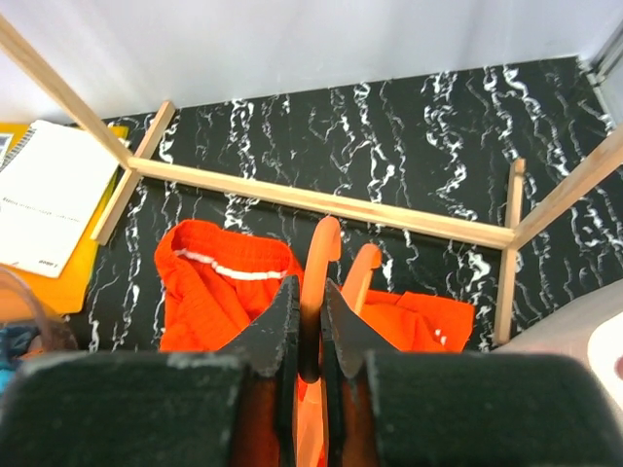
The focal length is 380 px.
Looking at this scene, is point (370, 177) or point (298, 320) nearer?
point (298, 320)

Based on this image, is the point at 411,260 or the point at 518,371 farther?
the point at 411,260

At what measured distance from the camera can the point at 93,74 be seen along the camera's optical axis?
1.972 feet

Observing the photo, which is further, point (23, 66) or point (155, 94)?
point (155, 94)

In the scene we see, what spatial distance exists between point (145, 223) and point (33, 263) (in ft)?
0.57

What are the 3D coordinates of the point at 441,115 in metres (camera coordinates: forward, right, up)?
(0.631, 0.210, 0.204)

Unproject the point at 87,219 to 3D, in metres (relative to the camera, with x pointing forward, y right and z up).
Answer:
(0.606, -0.366, 0.029)

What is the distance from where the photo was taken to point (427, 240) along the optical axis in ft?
1.80

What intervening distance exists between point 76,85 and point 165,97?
5.47 inches

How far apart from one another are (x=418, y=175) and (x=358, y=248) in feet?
0.50

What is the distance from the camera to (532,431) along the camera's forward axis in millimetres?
30

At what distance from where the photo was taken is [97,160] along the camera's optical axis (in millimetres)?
645

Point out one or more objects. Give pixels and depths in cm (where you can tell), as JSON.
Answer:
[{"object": "orange plastic hanger", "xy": [326, 238]}, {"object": "shorts", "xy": [219, 286], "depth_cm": 51.3}]

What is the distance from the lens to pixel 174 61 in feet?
1.95

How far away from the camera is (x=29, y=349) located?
16.01 inches

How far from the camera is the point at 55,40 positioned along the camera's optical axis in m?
0.54

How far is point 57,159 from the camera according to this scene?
2.108 feet

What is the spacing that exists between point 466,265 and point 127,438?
1.805 feet
